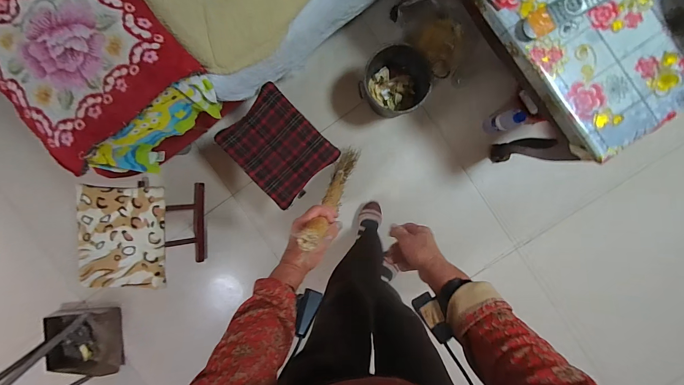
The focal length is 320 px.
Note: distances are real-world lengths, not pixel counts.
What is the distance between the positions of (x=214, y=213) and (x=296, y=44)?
0.763 m

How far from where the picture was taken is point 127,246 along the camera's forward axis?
1042 mm

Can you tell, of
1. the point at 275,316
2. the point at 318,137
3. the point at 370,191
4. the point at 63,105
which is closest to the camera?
the point at 275,316

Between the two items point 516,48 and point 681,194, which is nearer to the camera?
point 516,48

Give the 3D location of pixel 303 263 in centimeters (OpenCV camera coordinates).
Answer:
(-6.3, 11.7, 52.2)

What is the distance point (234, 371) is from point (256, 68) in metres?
0.798

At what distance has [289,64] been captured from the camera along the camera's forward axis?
1019 mm

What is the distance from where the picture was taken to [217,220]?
1.327 m

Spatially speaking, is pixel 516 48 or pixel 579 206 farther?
pixel 579 206

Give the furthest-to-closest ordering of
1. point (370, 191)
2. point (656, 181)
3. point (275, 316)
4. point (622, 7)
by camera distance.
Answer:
1. point (656, 181)
2. point (370, 191)
3. point (622, 7)
4. point (275, 316)

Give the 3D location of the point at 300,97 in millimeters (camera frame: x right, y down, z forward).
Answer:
(-159, -369, 1221)

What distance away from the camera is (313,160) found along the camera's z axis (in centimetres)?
98.8

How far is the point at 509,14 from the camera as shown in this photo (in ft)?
2.189

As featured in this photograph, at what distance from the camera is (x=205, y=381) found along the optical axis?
1.169 feet

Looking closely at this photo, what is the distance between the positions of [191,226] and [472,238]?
44.27 inches

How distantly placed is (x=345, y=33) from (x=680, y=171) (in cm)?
153.7

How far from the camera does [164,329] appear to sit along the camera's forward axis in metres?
1.516

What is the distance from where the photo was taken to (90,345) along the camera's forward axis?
1388 millimetres

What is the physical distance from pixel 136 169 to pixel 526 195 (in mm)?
1344

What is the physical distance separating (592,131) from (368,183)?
2.254 ft

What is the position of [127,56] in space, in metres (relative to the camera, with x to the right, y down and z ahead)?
(-0.487, -0.308, 0.716)

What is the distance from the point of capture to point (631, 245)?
1.598m
